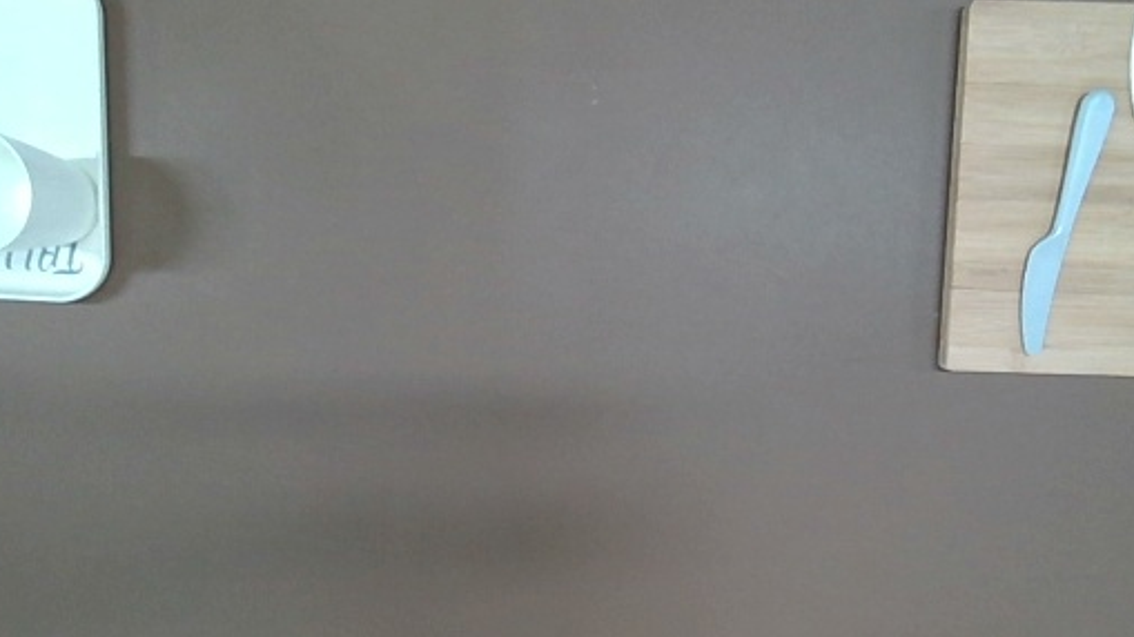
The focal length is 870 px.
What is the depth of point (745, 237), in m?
0.58
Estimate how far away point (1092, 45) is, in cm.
55.6
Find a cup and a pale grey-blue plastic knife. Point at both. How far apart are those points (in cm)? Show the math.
Cup: pixel (3, 194), depth ≈ 56.8 cm
Pale grey-blue plastic knife: pixel (1097, 105), depth ≈ 55.9 cm
Difference in the image plane ≈ 72.5 cm
Depth difference = 56.8 − 55.9 = 0.9 cm
Straight-line distance = √(difference in the image plane² + depth difference²) = √(72.5² + 0.9²) = 72.5 cm
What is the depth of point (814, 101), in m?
0.57
